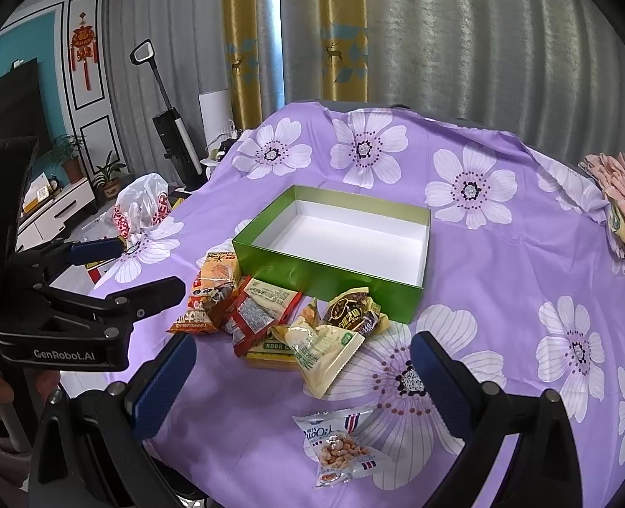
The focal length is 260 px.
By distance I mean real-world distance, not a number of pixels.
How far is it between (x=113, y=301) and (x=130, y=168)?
2565mm

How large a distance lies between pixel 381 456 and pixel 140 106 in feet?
7.447

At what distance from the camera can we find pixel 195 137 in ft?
4.528

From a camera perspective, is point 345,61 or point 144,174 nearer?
point 345,61

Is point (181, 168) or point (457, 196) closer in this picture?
point (457, 196)

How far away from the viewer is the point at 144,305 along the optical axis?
0.361 ft

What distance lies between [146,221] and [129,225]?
7.1cm

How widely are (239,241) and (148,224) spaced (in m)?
0.658

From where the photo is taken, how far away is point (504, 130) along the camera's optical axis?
722 millimetres

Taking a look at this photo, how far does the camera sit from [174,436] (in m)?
0.194

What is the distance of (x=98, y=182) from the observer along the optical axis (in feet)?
5.257

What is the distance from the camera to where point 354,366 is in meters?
0.272

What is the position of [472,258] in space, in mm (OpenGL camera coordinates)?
(290, -6, -400)

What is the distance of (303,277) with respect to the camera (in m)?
0.340

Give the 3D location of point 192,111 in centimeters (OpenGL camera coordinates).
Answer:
(-72.7, 87.9, -127.7)

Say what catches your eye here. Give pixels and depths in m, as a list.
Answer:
- upright vacuum (166, 112): 1.071 m

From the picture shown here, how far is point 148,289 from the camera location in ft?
0.379

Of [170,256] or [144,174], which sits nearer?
[170,256]
